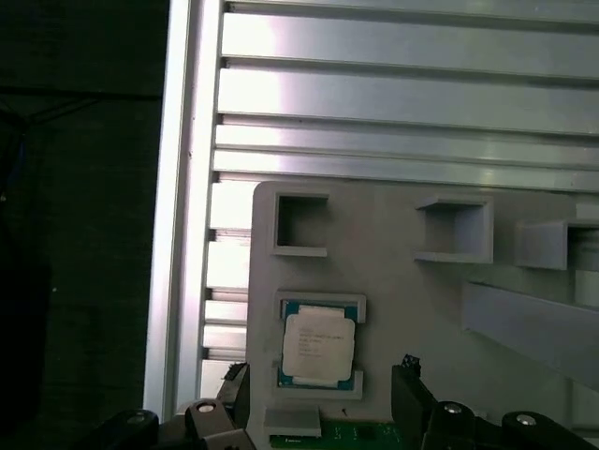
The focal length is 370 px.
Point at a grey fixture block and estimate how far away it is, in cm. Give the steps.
Position in the image: (556, 244)
Edges: (556, 220), (556, 269)
Size in pixels = 269 - 220 = 49 px
Real size ≈ 2.8 cm
Distance from the camera = focal length × real size / size in pixels = 370 × 2.8 / 49 = 21.1 cm
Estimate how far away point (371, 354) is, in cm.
24.3
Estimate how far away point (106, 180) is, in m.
1.095
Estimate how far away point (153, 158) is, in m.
1.092
